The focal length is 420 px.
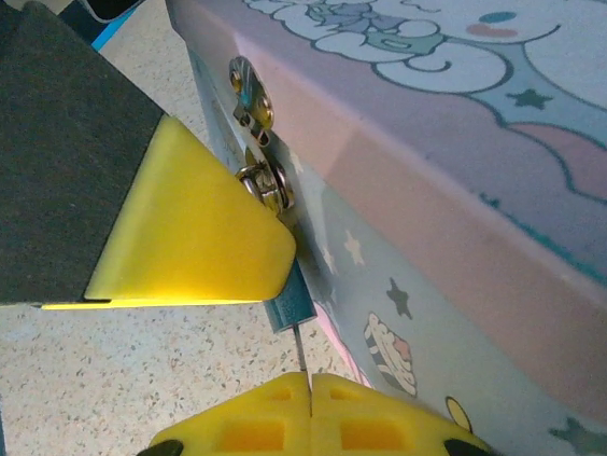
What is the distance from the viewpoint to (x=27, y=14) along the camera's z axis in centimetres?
7.3

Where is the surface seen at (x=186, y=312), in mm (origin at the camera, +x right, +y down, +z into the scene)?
(-67, 48, 241)

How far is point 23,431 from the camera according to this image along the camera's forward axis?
10.41 inches

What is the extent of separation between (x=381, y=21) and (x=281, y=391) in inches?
2.85

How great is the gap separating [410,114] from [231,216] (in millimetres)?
41

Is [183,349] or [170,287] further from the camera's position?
[183,349]

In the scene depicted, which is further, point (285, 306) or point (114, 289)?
point (285, 306)

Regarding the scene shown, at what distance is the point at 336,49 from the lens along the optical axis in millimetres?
73

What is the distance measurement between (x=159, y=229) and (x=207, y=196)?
11 mm

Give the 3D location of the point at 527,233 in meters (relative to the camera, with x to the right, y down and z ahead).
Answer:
(0.021, 0.000, 0.038)

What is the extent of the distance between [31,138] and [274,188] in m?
0.048

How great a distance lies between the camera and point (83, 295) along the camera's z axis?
0.069m

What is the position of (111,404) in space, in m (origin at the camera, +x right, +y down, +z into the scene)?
(-0.110, 0.101, 0.237)

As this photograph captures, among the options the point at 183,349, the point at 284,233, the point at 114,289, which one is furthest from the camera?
the point at 183,349

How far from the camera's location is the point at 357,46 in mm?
72

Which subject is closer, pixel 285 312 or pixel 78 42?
pixel 78 42

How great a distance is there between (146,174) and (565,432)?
0.232 ft

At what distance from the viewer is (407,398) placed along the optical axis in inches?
3.40

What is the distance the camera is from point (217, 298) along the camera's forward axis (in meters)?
0.082

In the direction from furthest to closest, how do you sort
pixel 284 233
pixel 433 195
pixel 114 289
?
pixel 284 233 → pixel 114 289 → pixel 433 195

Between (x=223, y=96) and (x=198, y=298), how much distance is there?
0.059 metres

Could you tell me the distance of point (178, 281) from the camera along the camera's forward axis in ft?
0.249

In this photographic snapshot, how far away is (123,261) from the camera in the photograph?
0.070 m
